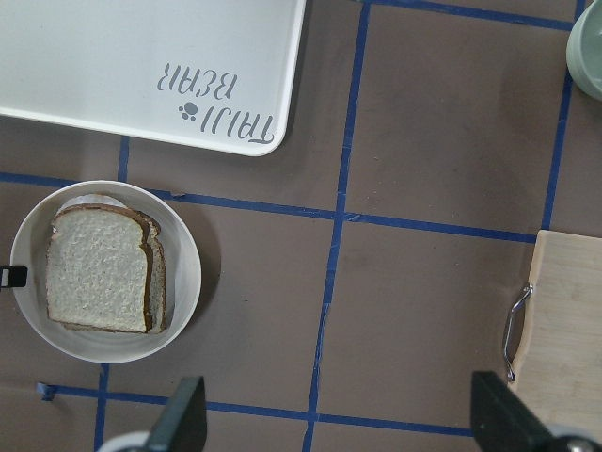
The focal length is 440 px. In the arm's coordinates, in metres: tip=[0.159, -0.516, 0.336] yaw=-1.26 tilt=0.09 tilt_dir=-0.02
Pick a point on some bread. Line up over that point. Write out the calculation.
Bread: pixel (105, 268)
Going straight down, the gripper lands at: (306, 268)
Error right in the image ≈ -0.209 m
Error up in the image ≈ 0.010 m
Image right, in the arm's axes = (cos(yaw), sin(yaw)) = (cos(-1.26), sin(-1.26)) = (0.306, -0.952)
Image up, in the arm's axes = (-sin(yaw), cos(yaw)) = (0.952, 0.306)
Move = error right × image right + error up × image up = -0.209 × (0.306, -0.952) + 0.010 × (0.952, 0.306) = (-0.054, 0.202) m
Goal = tip + move = (0.159, -0.516) + (-0.054, 0.202) = (0.105, -0.314) m
Distance to move = √((-0.054)² + 0.202²) = 0.209 m
Lined up before the move (within 0.02 m)? 0.209 ≥ 0.02, so no
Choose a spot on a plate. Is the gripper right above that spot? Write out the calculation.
Plate: pixel (90, 346)
Going straight down, the gripper lands at: (306, 268)
Error right in the image ≈ -0.244 m
Error up in the image ≈ -0.080 m
Image right, in the arm's axes = (cos(yaw), sin(yaw)) = (cos(-1.26), sin(-1.26)) = (0.306, -0.952)
Image up, in the arm's axes = (-sin(yaw), cos(yaw)) = (0.952, 0.306)
Move = error right × image right + error up × image up = -0.244 × (0.306, -0.952) + (-0.080) × (0.952, 0.306) = (-0.151, 0.208) m
Goal = tip + move = (0.159, -0.516) + (-0.151, 0.208) = (0.008, -0.308) m
Distance to move = √((-0.151)² + 0.208²) = 0.257 m
Lined up (within 0.02 m)? 0.257 ≥ 0.02, so no
